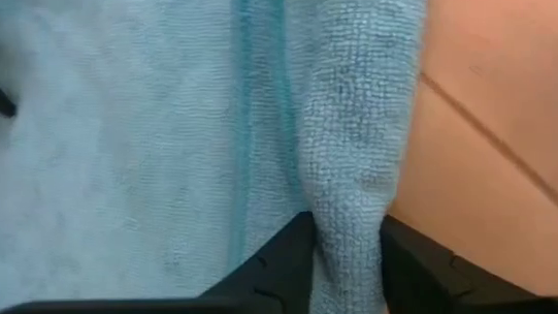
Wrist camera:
Q1. Where does the towel at (352, 191) sit relative to the end effector, in its frame, along all three axes? In cm, please. Number only. Count right and down and forward as positive.
A1. -0.1, -1.5, -0.4

